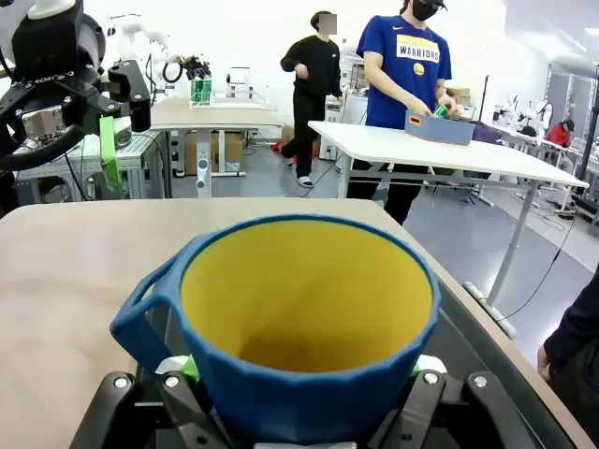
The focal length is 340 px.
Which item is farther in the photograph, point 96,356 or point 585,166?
point 585,166

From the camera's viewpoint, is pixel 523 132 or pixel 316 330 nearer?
pixel 316 330

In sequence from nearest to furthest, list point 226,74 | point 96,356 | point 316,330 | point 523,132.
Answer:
1. point 316,330
2. point 96,356
3. point 226,74
4. point 523,132

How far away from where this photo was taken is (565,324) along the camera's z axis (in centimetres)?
32.1

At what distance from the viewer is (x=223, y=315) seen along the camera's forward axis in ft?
0.379

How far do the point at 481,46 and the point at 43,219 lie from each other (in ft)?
16.504

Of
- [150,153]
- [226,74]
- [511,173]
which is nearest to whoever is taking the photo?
[511,173]

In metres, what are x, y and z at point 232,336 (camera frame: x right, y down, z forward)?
(-0.026, 0.039, 0.122)

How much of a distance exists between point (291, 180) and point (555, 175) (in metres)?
2.450

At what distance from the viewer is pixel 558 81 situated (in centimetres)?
421.0

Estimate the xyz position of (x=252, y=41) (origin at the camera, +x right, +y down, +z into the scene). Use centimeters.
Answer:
(-56.5, -223.9, 349.9)

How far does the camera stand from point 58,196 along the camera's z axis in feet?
4.861

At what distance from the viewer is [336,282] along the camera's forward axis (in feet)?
0.415

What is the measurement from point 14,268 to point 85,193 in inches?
45.81

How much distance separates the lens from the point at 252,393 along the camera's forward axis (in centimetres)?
6.9

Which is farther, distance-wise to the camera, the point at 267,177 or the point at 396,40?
the point at 267,177

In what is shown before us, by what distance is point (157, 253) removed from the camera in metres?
0.339

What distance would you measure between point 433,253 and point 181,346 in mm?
2337

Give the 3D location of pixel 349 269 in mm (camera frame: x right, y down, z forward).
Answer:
(18, 14, 123)

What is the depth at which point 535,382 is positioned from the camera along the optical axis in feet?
0.669

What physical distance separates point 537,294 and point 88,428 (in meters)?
2.476

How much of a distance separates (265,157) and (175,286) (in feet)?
13.080

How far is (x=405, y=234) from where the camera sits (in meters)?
0.437
